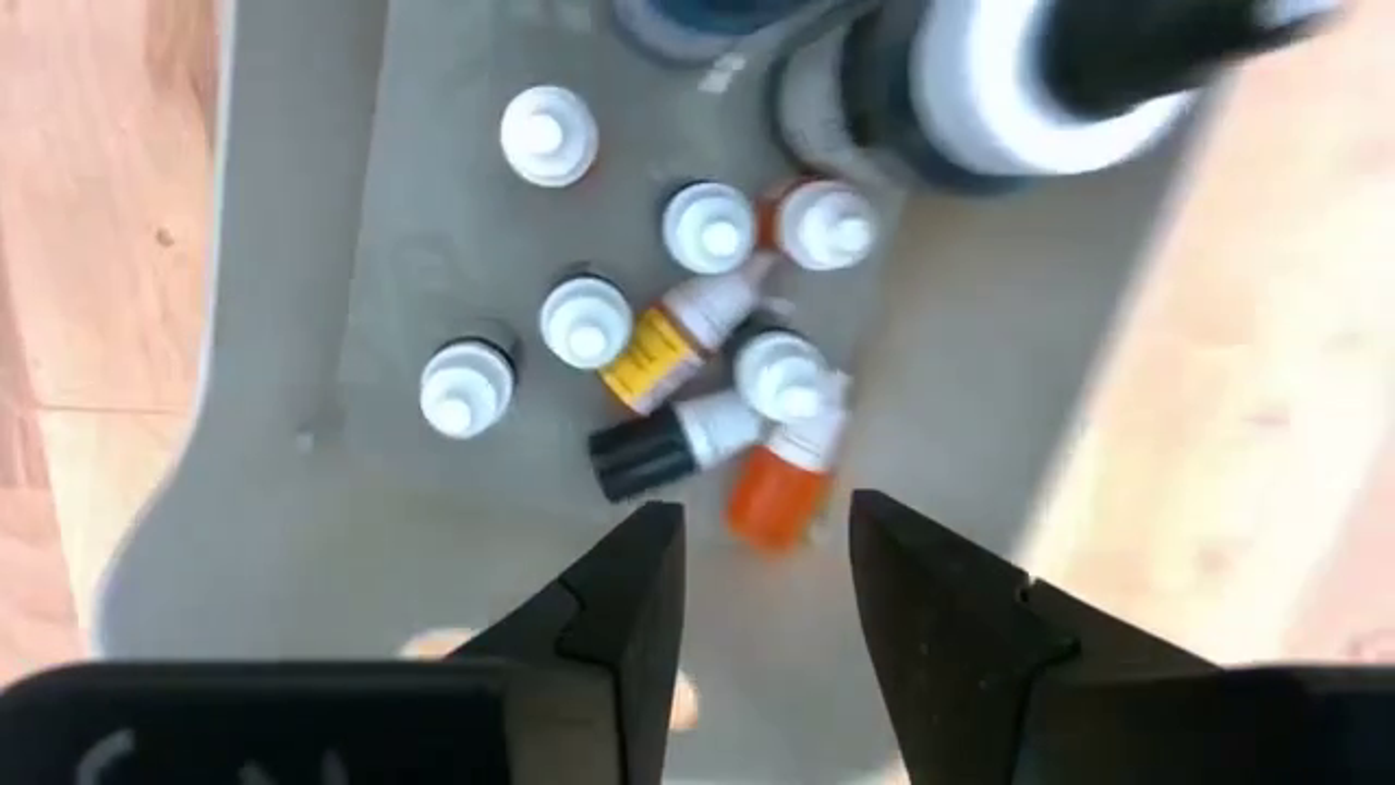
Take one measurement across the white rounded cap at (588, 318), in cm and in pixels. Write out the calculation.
Physical size: about 1.8 cm
Opposite edges: (555, 352), (618, 289)
Apparent size = sqrt((618 - 555)^2 + (352 - 289)^2) = 89 px
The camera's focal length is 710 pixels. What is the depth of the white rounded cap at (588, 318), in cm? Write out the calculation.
Distance from the camera = focal length * physical size / apparent size = 710 * 1.8 / 89 = 14.4 cm
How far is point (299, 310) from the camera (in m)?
0.140
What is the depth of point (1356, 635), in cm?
25.1
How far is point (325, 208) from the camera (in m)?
0.141
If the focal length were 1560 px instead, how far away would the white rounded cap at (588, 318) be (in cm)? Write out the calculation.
Distance from the camera = focal length * physical size / apparent size = 1560 * 1.8 / 89 = 31.6 cm
